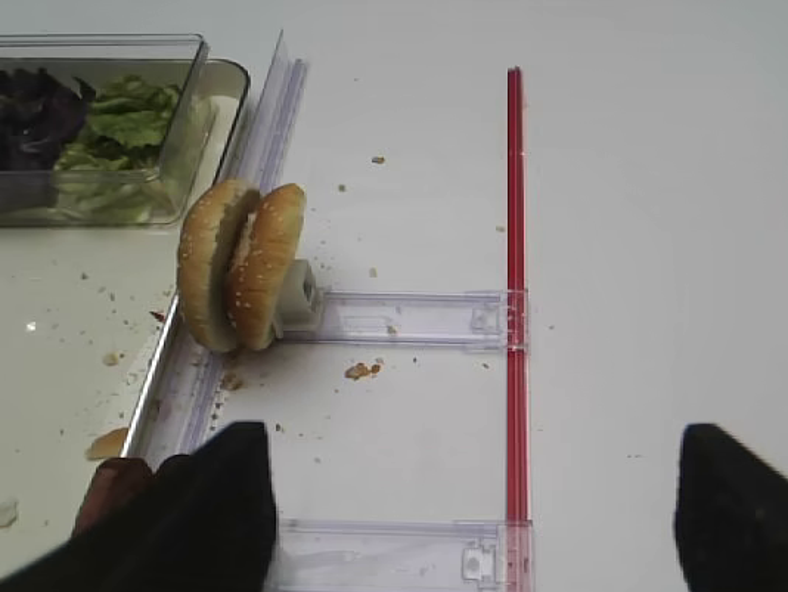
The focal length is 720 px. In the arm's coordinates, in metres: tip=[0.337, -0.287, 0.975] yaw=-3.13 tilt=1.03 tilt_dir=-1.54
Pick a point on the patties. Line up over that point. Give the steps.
Patties: pixel (111, 486)
Spot straight below the gripper: below the picture
Error right in the picture ≈ -0.152 m
Error up in the picture ≈ 0.067 m
Picture right, in the arm's axes = (cos(yaw), sin(yaw)) = (cos(-3.13), sin(-3.13)) = (-1.000, -0.012)
Picture up, in the arm's axes = (-sin(yaw), cos(yaw)) = (0.012, -1.000)
Move = error right × picture right + error up × picture up = -0.152 × (-1.000, -0.012) + 0.067 × (0.012, -1.000) = (0.153, -0.065) m
Goal = tip + move = (0.337, -0.287) + (0.153, -0.065) = (0.490, -0.352) m
Distance to move = √(0.153² + (-0.065)²) = 0.166 m
Lined up already (within 0.02 m)? 0.166 ≥ 0.02, so no
